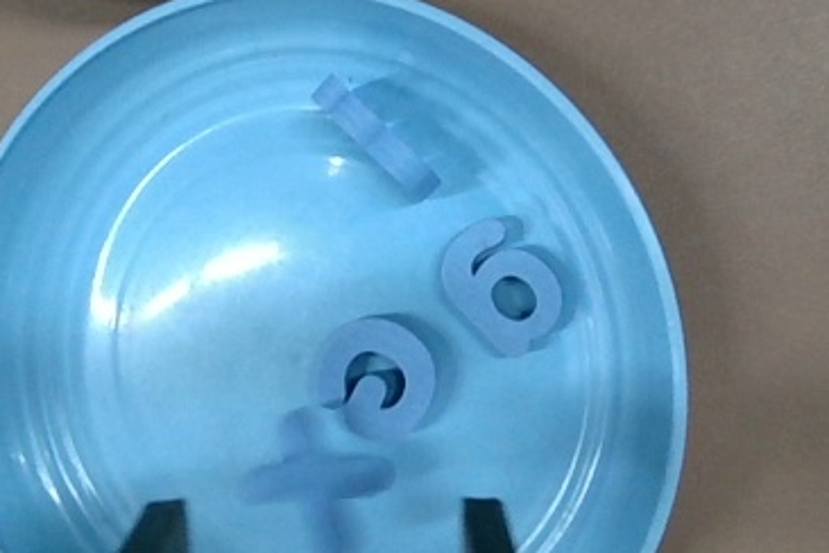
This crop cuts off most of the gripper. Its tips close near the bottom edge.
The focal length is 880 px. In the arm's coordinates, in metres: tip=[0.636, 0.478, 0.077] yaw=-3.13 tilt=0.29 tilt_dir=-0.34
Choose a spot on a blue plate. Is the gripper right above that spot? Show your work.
Blue plate: pixel (227, 243)
Spot straight below the gripper: (414, 436)
Offset right in the picture ≈ -0.054 m
Offset up in the picture ≈ 0.052 m
Picture right, in the arm's axes = (cos(yaw), sin(yaw)) = (cos(-3.13), sin(-3.13)) = (-1.000, -0.012)
Picture up, in the arm's axes = (-sin(yaw), cos(yaw)) = (0.012, -1.000)
Move = offset right × picture right + offset up × picture up = -0.054 × (-1.000, -0.012) + 0.052 × (0.012, -1.000) = (0.055, -0.051) m
Target = tip + move = (0.636, 0.478) + (0.055, -0.051) = (0.691, 0.427) m
Length of the move = √(0.055² + (-0.051)²) = 0.075 m
Lined up (within 0.02 m)? 0.075 ≥ 0.02, so no
